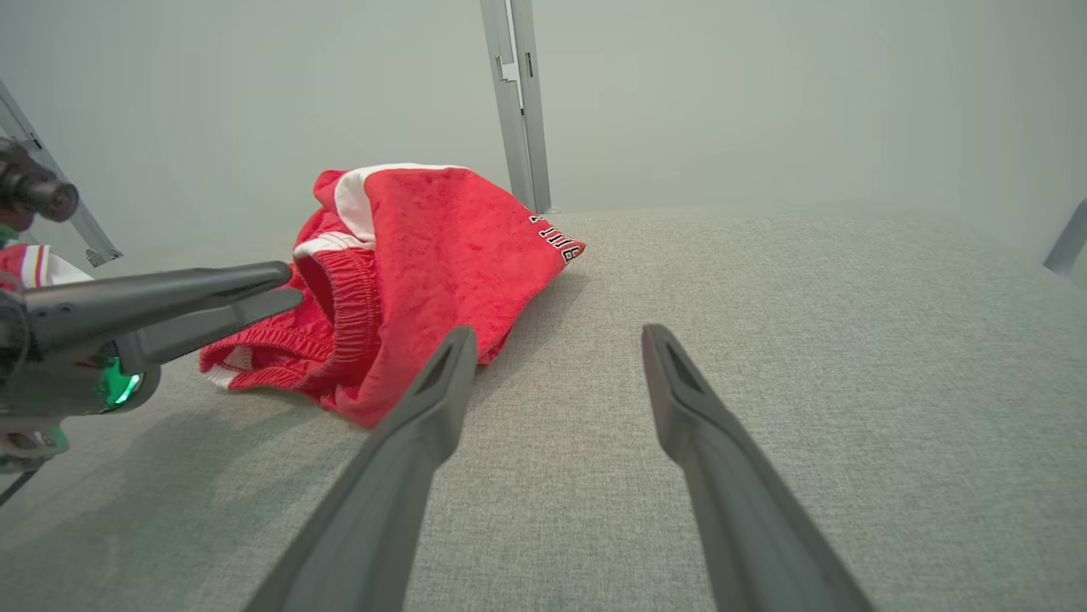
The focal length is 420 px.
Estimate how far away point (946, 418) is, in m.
0.204
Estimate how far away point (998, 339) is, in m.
0.244
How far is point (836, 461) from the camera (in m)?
0.193
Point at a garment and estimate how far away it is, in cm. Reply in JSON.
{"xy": [428, 257], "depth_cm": 23.3}
